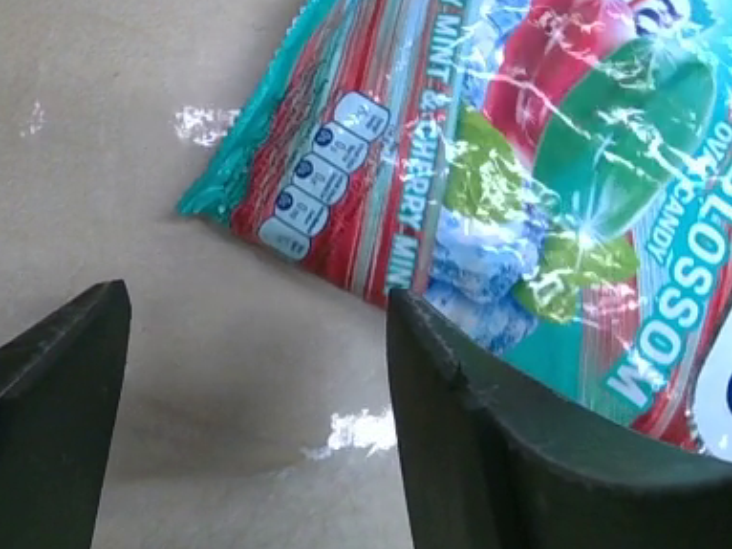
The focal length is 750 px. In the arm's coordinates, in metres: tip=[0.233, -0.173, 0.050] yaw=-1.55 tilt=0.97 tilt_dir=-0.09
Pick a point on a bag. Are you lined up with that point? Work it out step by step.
Bag: at (545, 106)
Spot straight below the gripper: (238, 303)
Offset right in the image ≈ 0.064 m
Offset up in the image ≈ 0.044 m
Image right, in the arm's axes = (cos(yaw), sin(yaw)) = (cos(-1.55), sin(-1.55)) = (0.021, -1.000)
Image up, in the arm's axes = (-sin(yaw), cos(yaw)) = (1.000, 0.021)
Move = offset right × image right + offset up × image up = 0.064 × (0.021, -1.000) + 0.044 × (1.000, 0.021) = (0.045, -0.063) m
New position = tip + move = (0.233, -0.173) + (0.045, -0.063) = (0.278, -0.236) m
Distance to move = √(0.045² + (-0.063)²) = 0.077 m
Lined up (within 0.02 m)? 0.077 ≥ 0.02, so no
